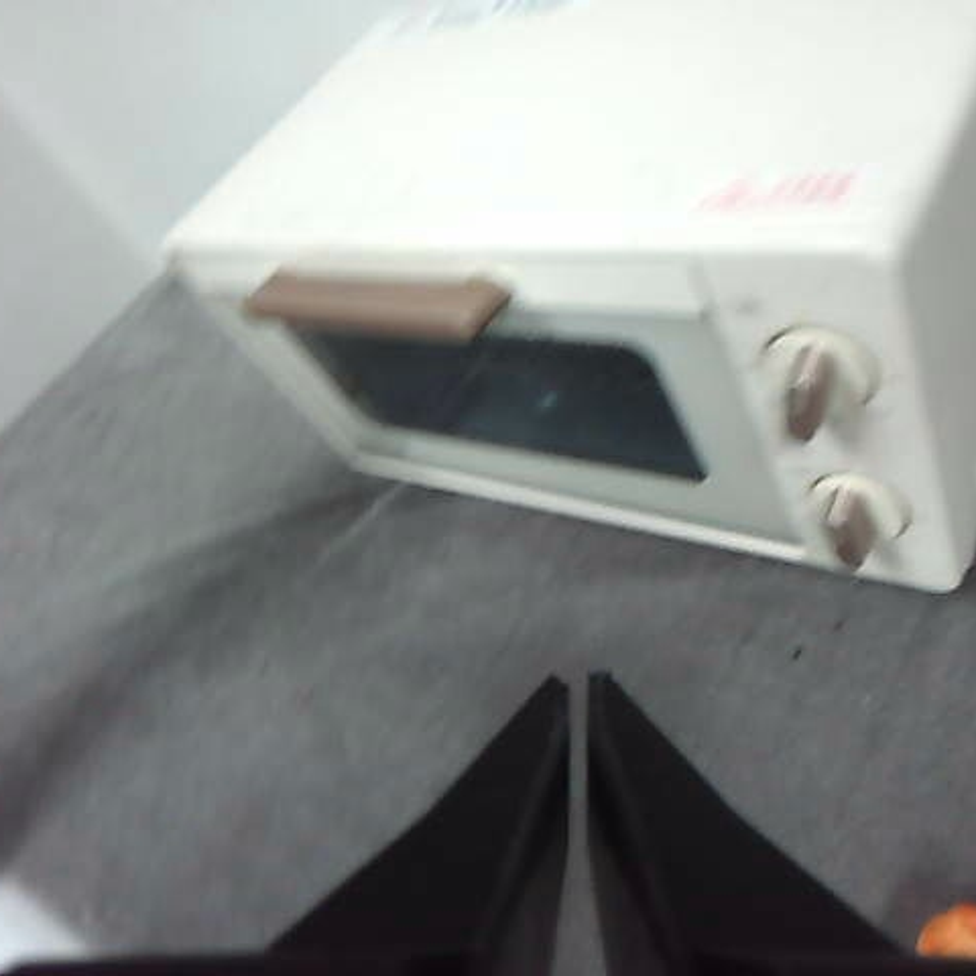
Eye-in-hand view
Compared with the fingertips, the lumpy orange-golden bread sits off to the side by 12.5 cm to the right.
Only counting the approach direction, the lumpy orange-golden bread is forward of the fingertip plane by 11.5 cm.
Seen from the hand camera, aiming at the lumpy orange-golden bread calls for a shift down.
